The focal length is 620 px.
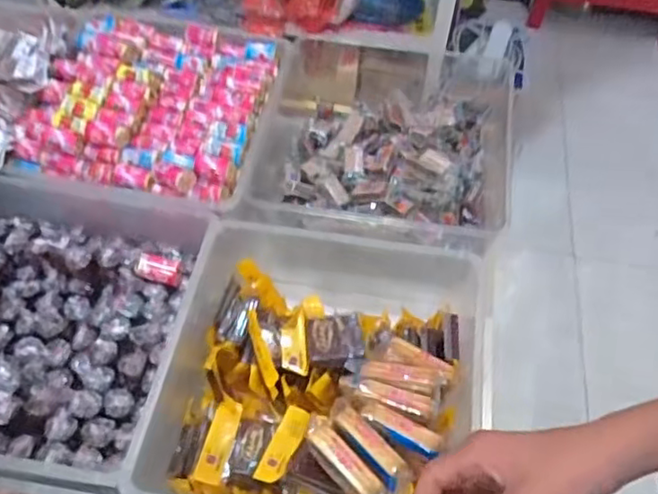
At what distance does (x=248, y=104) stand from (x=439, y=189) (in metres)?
0.248

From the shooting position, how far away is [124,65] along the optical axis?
0.741 m

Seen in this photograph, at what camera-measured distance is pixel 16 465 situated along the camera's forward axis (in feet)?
1.681

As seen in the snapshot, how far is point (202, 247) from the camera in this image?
0.670 m

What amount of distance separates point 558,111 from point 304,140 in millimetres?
1166

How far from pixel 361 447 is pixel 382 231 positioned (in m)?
0.251

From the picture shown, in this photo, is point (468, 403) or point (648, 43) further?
point (648, 43)

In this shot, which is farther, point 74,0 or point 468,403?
point 74,0

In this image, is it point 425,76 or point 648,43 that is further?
point 648,43

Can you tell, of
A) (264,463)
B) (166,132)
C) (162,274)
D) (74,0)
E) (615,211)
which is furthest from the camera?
(615,211)

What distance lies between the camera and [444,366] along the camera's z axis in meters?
0.595

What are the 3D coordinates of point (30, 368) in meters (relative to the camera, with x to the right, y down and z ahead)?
(-0.297, 0.122, 0.627)

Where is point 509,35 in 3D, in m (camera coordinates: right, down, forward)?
(0.446, -0.519, 1.520)

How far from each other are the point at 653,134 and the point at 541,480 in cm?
165.3

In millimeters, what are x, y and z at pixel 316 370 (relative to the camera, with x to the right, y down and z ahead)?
(-12, 128, 641)

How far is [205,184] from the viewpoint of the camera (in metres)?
0.684

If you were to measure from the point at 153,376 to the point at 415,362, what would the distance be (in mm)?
257

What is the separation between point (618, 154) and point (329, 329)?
1409 millimetres

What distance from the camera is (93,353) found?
0.608m

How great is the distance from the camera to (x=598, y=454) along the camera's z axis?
374 millimetres

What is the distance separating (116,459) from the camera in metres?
0.568

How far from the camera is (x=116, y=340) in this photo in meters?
0.619

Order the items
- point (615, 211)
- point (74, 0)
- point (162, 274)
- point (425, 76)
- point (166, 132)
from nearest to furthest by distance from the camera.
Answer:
1. point (162, 274)
2. point (166, 132)
3. point (74, 0)
4. point (425, 76)
5. point (615, 211)
